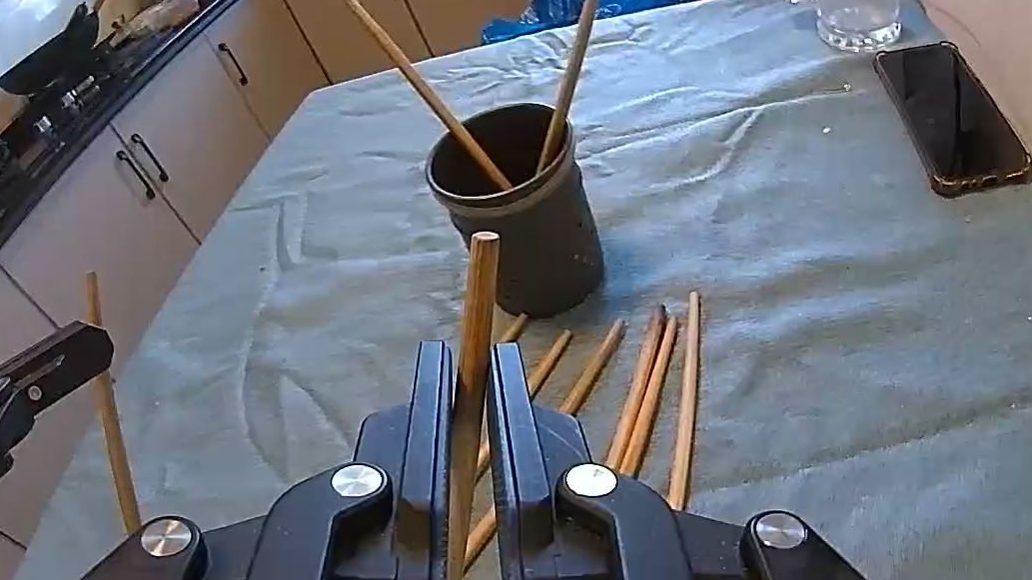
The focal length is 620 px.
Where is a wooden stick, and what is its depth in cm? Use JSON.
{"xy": [439, 108], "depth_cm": 34.5}
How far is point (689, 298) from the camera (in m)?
0.322
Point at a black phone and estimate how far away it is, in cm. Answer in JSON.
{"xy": [966, 144], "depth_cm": 29.5}
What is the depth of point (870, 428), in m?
0.219
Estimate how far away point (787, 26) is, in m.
0.487
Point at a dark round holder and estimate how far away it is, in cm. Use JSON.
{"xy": [549, 257], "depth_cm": 32.6}
